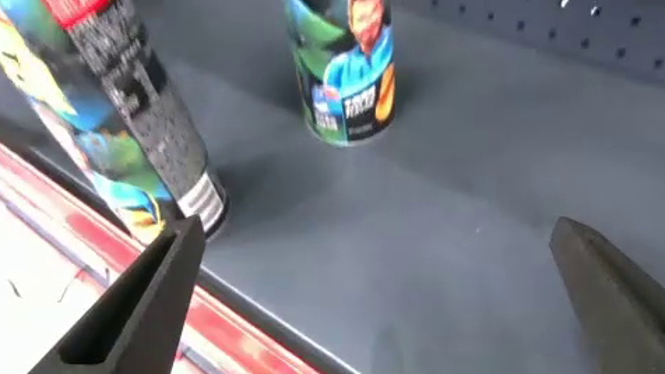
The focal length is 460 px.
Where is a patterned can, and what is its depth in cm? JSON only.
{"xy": [70, 49], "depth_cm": 15.7}
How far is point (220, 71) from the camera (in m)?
0.367
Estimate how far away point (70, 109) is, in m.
0.174
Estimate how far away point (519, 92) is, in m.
0.316
